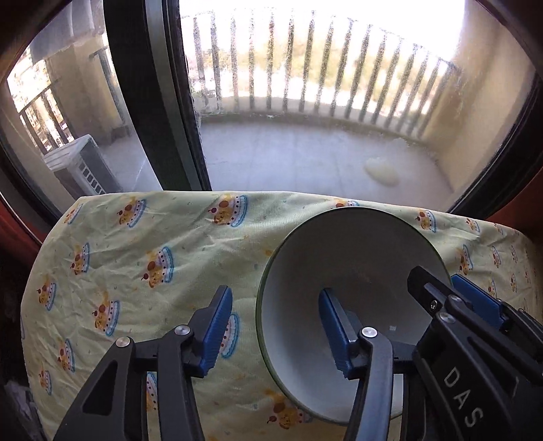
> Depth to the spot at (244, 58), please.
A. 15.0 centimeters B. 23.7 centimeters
B
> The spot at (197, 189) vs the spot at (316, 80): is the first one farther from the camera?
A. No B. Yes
B
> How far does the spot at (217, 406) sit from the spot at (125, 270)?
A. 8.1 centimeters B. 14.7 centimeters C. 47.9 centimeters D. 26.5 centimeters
B
